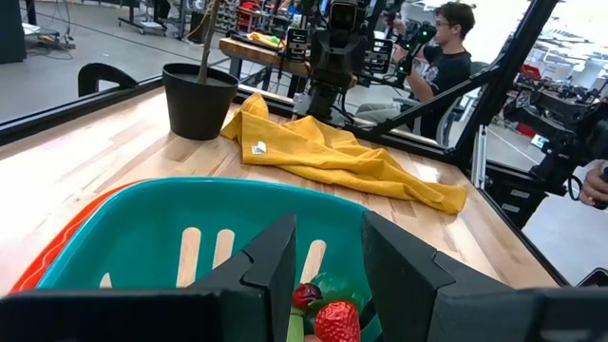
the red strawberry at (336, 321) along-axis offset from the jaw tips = 0.06 m
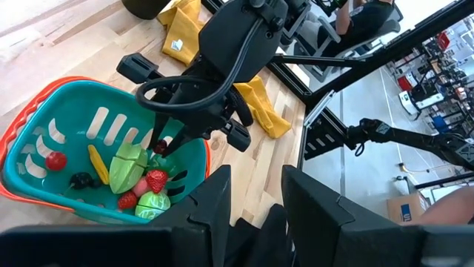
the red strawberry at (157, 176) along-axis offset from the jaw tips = 0.22 m
